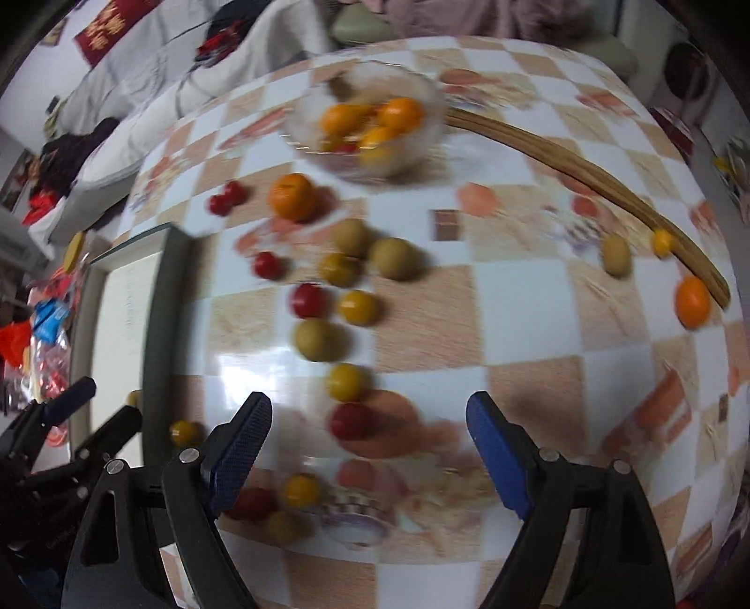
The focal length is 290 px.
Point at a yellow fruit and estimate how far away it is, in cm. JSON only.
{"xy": [347, 381], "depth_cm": 15.2}
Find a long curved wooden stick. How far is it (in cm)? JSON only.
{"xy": [535, 146], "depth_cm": 17.1}
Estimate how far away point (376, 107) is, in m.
0.203
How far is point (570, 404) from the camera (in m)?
0.135
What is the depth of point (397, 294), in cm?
17.6
